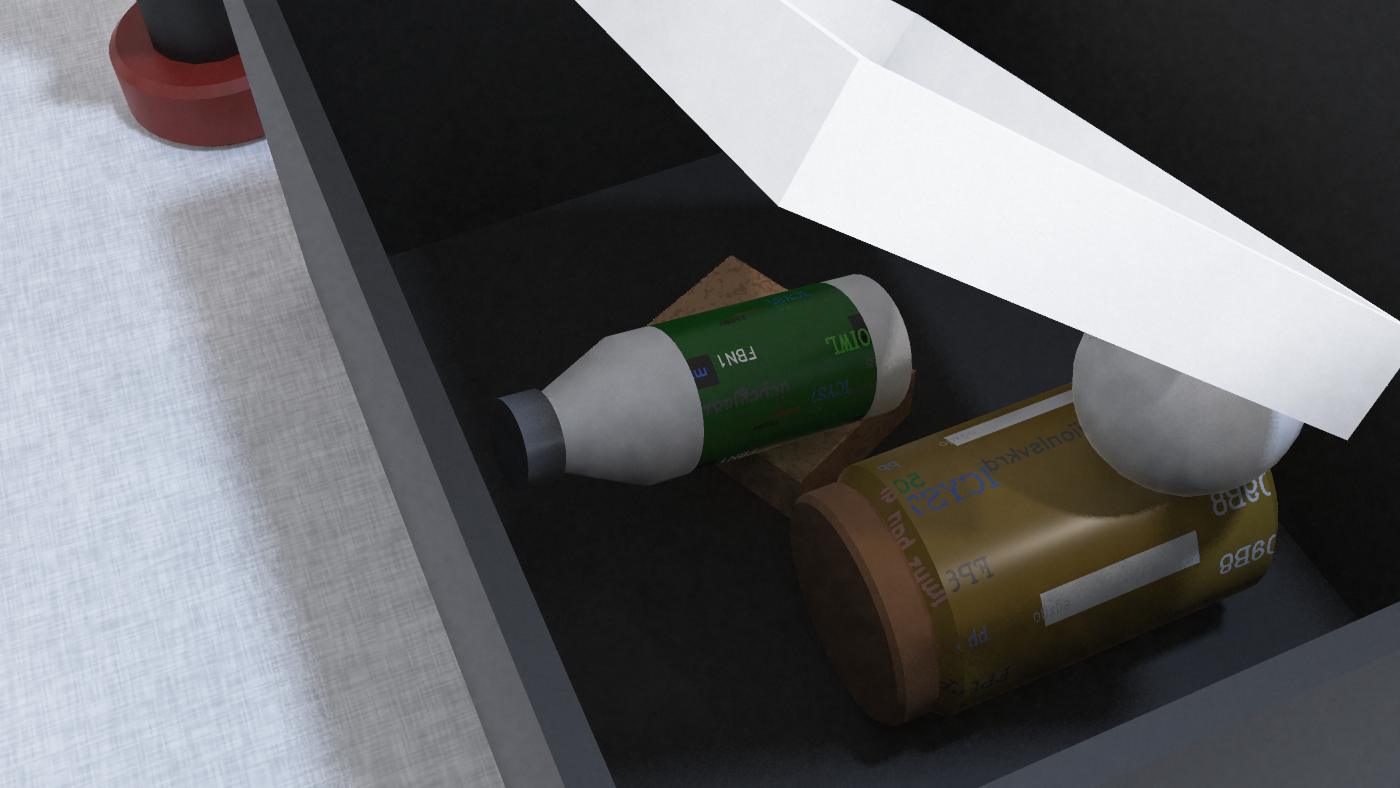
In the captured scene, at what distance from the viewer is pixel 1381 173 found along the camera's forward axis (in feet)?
1.473

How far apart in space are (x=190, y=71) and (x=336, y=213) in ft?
1.196

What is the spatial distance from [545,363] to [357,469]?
85mm

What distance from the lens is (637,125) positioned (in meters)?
0.652

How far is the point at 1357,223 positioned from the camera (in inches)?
18.33

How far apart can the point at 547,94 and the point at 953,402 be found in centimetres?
20.5

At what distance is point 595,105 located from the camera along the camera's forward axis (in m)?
0.634

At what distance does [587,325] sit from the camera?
622 millimetres

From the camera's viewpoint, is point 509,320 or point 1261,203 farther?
point 509,320

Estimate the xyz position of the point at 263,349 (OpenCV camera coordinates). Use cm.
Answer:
(-17.7, -1.8, 62.1)

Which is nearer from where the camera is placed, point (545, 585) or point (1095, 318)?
point (1095, 318)

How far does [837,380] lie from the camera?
509 mm

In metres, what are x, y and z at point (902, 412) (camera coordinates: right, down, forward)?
(0.077, 0.007, 0.583)

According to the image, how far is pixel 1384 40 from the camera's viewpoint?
430 mm

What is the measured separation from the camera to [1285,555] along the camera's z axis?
21.58 inches

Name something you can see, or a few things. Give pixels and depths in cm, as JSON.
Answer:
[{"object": "jar", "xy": [1007, 559], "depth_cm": 45.6}]

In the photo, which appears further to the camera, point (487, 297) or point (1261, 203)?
point (487, 297)

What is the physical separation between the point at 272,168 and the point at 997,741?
0.406 meters
